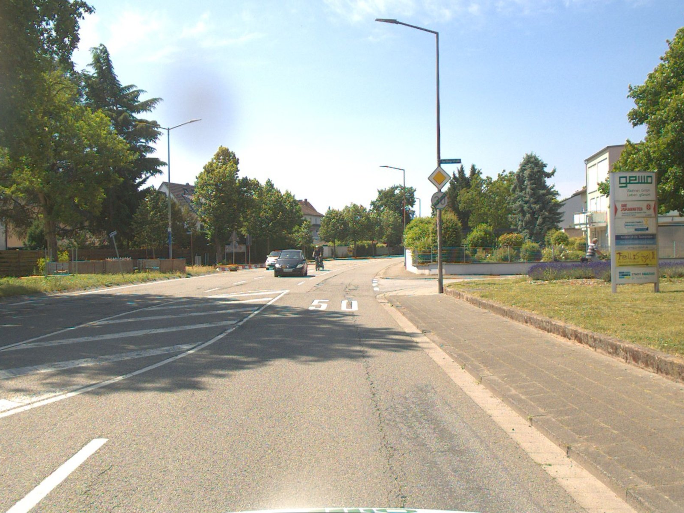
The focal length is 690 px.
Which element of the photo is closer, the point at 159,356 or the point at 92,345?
the point at 159,356

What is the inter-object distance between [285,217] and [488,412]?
7155 cm

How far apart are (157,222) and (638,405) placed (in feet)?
173

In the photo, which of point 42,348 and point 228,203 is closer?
point 42,348

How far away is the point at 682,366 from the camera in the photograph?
293 inches

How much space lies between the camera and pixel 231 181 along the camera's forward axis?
64.9 m

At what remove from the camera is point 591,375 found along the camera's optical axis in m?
8.12

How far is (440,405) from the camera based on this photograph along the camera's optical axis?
23.7 ft

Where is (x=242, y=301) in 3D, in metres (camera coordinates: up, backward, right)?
(-1.41, -22.58, -3.28)

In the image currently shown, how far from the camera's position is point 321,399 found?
7.44 m

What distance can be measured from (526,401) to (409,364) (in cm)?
306

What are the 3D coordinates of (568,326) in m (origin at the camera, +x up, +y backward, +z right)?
(-1.06, -11.00, 3.57)

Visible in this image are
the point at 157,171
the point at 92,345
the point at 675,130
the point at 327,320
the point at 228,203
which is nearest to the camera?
the point at 92,345

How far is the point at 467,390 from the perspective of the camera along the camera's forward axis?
8.15m

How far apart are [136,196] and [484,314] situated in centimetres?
5129

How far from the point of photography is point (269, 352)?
10833 mm

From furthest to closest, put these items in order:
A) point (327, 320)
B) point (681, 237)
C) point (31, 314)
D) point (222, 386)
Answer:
point (681, 237) → point (31, 314) → point (327, 320) → point (222, 386)

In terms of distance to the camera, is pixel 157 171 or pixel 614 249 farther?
pixel 157 171

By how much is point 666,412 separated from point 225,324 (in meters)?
10.4

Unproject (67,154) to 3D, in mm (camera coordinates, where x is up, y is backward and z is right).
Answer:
(6077, -42921, -17239)

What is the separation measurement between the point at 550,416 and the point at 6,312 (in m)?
16.2

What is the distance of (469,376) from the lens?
909 centimetres

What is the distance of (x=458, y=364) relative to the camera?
397 inches
